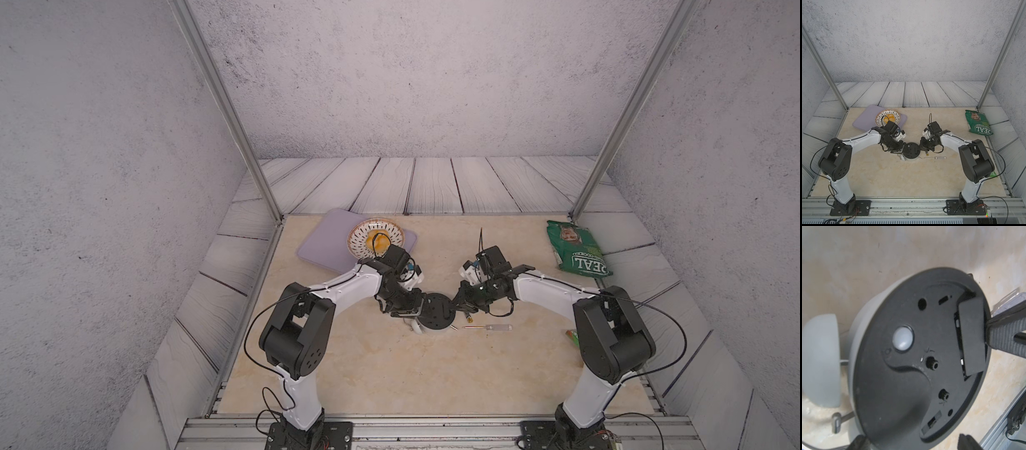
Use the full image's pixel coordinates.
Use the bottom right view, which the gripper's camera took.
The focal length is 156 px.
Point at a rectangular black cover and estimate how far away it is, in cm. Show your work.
Pixel: (970, 338)
Edge pixels: (970, 298), (975, 373)
Size in the image = sqrt((975 - 970)^2 + (373 - 298)^2) = 75 px
Real size ≈ 5.2 cm
Depth = focal length * real size / size in the image = 156 * 5.2 / 75 = 10.8 cm
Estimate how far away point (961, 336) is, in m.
0.102
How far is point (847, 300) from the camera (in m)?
0.106
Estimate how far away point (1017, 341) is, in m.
0.098
